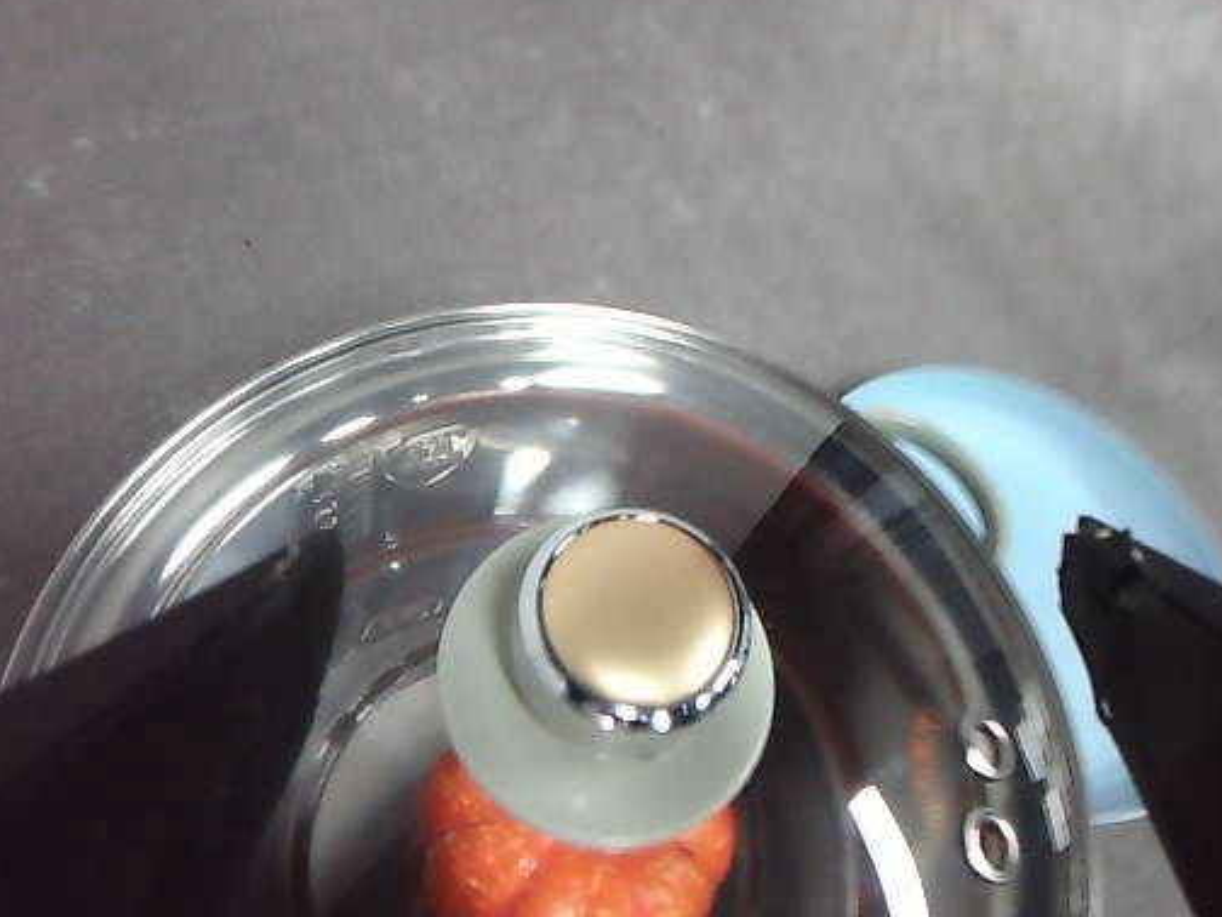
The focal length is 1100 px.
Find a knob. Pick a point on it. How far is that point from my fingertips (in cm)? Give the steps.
Where the fingertips would meet: at (705, 558), depth ≈ 13.3 cm
Knob: at (634, 612), depth ≈ 21.4 cm
Ahead = object depth − fingertip depth = 21.4 − 13.3 = 8.1 cm
Right of the fingertips ≈ -1.4 cm
Down from the fingertips ≈ 2.7 cm
Total distance = √(ahead² + right² + down²) = √(8.1² + (-1.4)² + 2.7²) = 8.7 cm
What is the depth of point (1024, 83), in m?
0.755
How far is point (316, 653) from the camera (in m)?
0.122
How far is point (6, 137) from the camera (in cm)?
49.0
